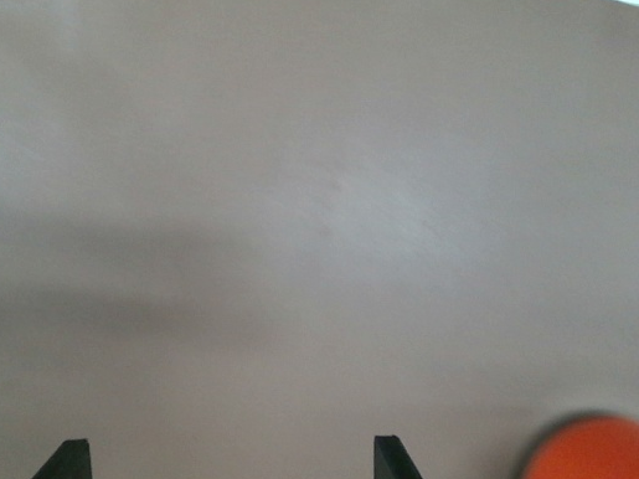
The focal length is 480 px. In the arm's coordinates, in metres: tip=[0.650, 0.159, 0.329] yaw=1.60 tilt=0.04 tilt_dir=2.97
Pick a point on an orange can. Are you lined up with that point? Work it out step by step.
Orange can: at (591, 474)
Spot straight below the gripper: (249, 301)
Gap right in the image ≈ 0.314 m
Gap up in the image ≈ -0.155 m
Image right, in the arm's axes = (cos(yaw), sin(yaw)) = (cos(1.60), sin(1.60)) = (-0.029, 1.000)
Image up, in the arm's axes = (-sin(yaw), cos(yaw)) = (-1.000, -0.029)
Move = gap right × image right + gap up × image up = 0.314 × (-0.029, 1.000) + (-0.155) × (-1.000, -0.029) = (0.146, 0.318) m
Target = tip + move = (0.650, 0.159) + (0.146, 0.318) = (0.796, 0.477) m
Length of the move = √(0.146² + 0.318²) = 0.350 m
Lined up (within 0.02 m)? 0.350 ≥ 0.02, so no
